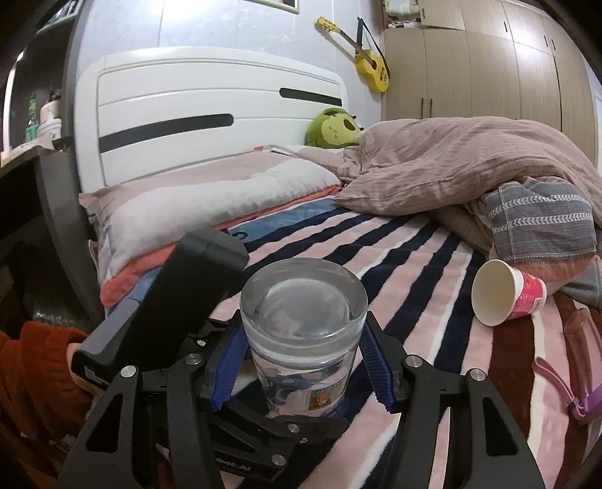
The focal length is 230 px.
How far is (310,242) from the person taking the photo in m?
0.41

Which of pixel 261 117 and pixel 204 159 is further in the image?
pixel 261 117

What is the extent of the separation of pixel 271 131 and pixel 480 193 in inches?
34.47

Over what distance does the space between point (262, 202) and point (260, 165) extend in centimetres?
24.0

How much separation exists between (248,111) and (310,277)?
38.14 inches

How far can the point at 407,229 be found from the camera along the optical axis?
0.49 metres

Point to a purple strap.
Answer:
[552,372]

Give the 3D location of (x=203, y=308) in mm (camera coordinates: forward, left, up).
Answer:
(94, 42, -23)

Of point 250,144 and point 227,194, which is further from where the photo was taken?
point 250,144

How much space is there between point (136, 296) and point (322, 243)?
0.32 metres

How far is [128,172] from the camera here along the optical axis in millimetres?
563

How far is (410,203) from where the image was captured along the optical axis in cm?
47.6

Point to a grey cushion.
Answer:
(542,222)

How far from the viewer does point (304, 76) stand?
37.77 inches

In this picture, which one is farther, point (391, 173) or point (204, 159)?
point (204, 159)

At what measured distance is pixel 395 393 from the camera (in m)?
0.06

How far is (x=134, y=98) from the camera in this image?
479 mm

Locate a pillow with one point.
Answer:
[196,207]

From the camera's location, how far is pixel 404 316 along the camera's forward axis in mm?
257

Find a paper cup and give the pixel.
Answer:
[504, 296]

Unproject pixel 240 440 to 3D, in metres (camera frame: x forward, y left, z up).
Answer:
(0.079, 0.027, -0.085)

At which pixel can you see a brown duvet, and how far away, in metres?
[451, 161], 0.411 metres
